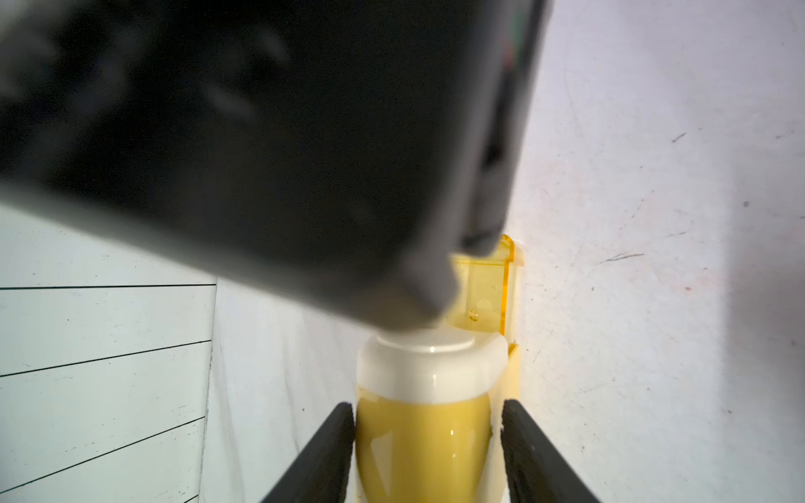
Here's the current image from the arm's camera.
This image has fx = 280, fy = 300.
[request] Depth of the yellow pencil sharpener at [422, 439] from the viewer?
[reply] 74 mm
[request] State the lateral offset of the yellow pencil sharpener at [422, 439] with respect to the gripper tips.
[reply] right 3 mm
